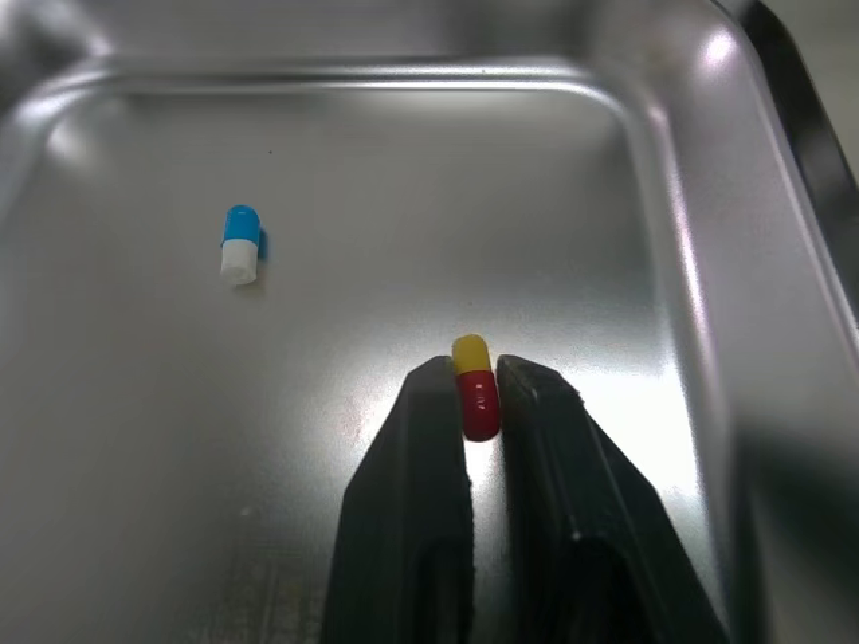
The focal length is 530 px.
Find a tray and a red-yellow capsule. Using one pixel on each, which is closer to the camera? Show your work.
Tray: pixel (404, 148), depth ≈ 13.6 cm
Red-yellow capsule: pixel (477, 389), depth ≈ 9.5 cm
Depths: 9.5 < 13.6
Closer to the camera: red-yellow capsule
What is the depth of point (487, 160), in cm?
13.3
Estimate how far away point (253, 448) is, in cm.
10.2
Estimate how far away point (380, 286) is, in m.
0.117
